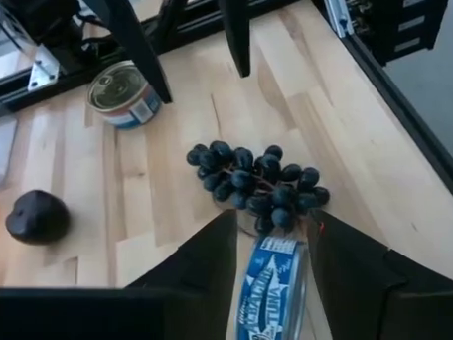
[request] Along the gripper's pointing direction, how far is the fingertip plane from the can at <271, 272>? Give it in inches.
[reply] Still 2.7 in.
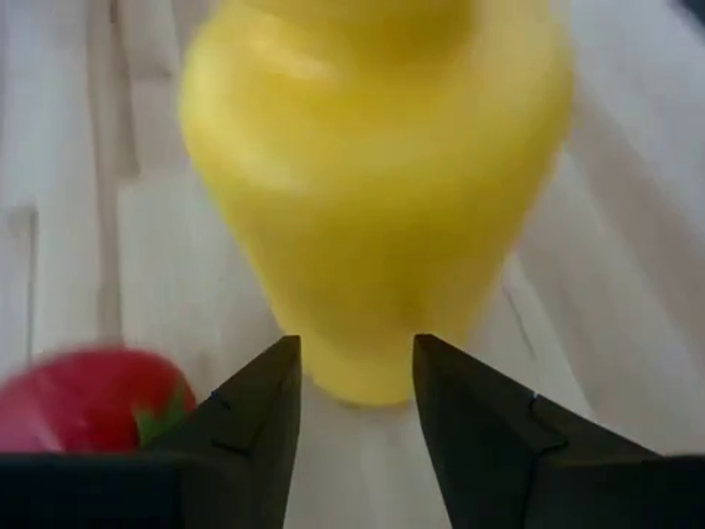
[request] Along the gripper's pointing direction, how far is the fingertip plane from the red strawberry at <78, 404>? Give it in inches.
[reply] Still 0.9 in.
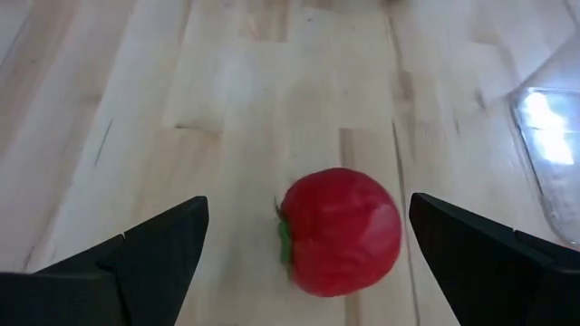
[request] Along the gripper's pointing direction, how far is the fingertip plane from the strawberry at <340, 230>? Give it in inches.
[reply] Still 0.7 in.
